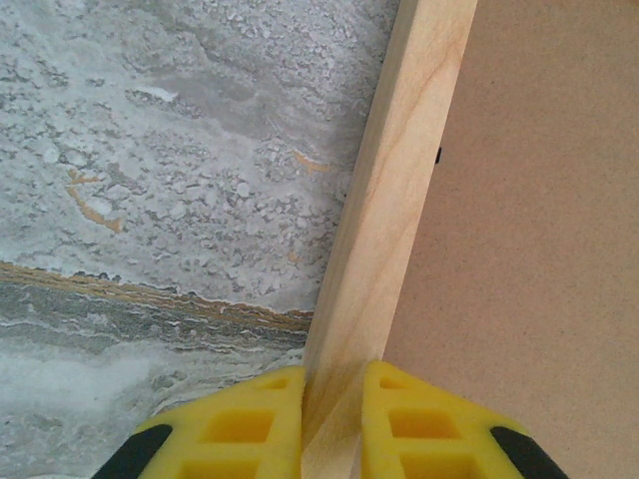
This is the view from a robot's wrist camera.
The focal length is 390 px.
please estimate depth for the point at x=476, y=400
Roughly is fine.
0.11 m
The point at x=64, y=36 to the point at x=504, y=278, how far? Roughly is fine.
0.13 m
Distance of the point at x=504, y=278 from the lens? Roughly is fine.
0.11 m
